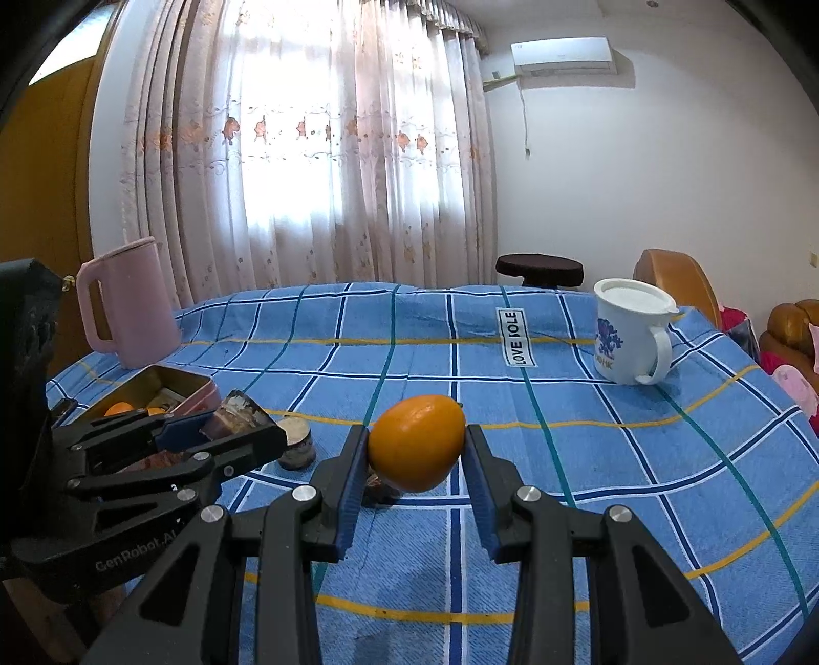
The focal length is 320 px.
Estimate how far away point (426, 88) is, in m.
1.46
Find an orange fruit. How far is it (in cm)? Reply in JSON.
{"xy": [416, 442], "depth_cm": 10.4}
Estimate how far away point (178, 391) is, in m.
0.30
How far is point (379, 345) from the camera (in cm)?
40.2
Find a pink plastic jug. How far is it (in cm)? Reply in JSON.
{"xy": [146, 333], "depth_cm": 39.2}
